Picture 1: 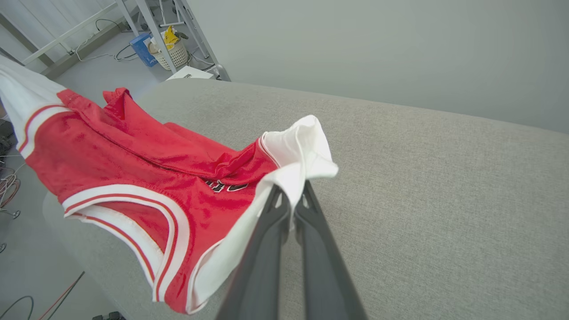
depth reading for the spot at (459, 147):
32.5 cm
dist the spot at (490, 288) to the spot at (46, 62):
356.9 cm
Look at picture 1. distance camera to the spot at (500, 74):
42.9 cm
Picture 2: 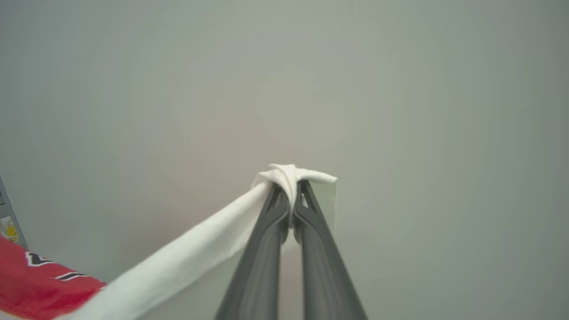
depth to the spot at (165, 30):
29.6 cm
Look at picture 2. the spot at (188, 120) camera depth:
35.0 cm
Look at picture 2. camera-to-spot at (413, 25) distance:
26.3 cm
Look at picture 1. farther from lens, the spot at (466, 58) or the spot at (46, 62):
the spot at (46, 62)
